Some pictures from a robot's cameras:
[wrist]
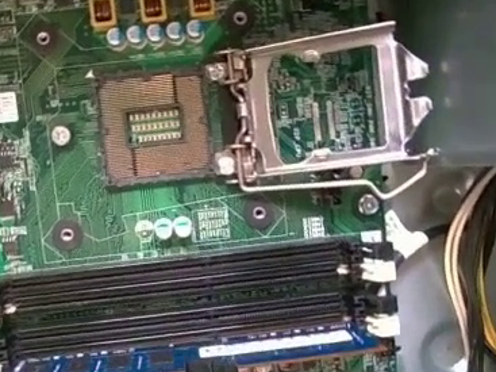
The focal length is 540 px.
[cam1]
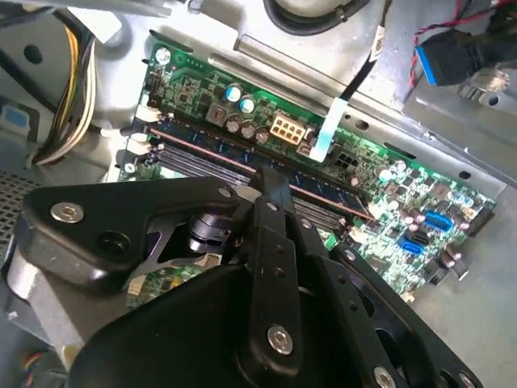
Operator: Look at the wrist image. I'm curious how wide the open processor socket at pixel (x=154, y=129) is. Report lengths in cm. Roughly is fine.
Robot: About 4 cm.
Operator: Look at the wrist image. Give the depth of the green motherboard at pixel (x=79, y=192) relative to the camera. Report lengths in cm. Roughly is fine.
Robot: About 21 cm.
